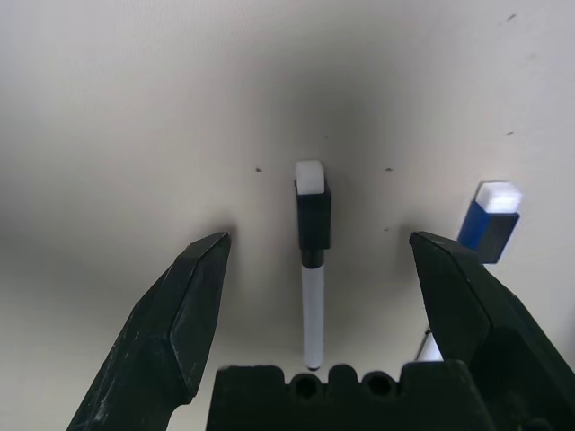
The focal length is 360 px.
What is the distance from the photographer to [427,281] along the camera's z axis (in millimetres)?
111

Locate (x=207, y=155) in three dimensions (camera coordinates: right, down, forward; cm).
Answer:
(-2.5, -1.9, 11.6)

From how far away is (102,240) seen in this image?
133 millimetres

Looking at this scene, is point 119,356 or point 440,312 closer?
point 119,356

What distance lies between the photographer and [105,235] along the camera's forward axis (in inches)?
5.20

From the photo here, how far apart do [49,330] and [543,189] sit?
0.214 meters

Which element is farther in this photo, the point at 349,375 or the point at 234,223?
the point at 234,223

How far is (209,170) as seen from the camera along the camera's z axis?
0.119 meters

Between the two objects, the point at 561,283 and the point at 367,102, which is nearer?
the point at 367,102

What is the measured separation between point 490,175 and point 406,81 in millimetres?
49

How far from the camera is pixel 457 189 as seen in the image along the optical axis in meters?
0.128

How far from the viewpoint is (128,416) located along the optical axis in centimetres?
6.5

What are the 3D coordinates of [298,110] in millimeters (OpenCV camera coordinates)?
(5, -32, 109)

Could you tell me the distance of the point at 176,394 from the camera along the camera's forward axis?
0.083 m

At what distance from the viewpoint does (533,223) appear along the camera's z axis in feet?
0.452

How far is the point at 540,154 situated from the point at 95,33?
14.5cm

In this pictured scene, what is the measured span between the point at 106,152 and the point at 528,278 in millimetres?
177

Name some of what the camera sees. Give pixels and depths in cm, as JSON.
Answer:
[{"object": "black cap", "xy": [314, 221], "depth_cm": 12.3}]
